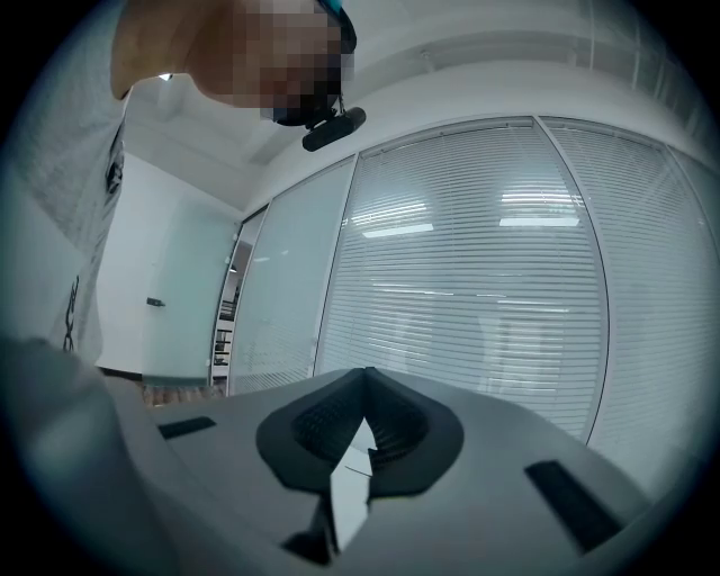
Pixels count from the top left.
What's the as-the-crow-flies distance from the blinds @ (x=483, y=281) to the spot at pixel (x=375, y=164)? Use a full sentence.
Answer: The segment joining the blinds @ (x=483, y=281) and the spot at pixel (x=375, y=164) has a length of 33.8 in.
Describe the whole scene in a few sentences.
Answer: A wide-angle view looks up inside a bright room with white walls and large glass panels, some covered by horizontal blinds. A person with a blurred face leans in from the upper left, wearing a light top. A grey device with a dark, pointed gripper-like part fills the bottom of the view.
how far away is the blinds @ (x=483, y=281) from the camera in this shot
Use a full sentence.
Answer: The range from the camera to the blinds @ (x=483, y=281) is 19.0 in.
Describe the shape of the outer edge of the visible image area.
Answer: It is rounded, with dark corners like those of a fisheye lens.
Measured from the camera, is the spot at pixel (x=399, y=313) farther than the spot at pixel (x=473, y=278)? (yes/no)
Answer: Yes
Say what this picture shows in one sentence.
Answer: A fisheye view from a gripper-mounted camera shows a person with a blurred face leaning over in a room with glass partitions.
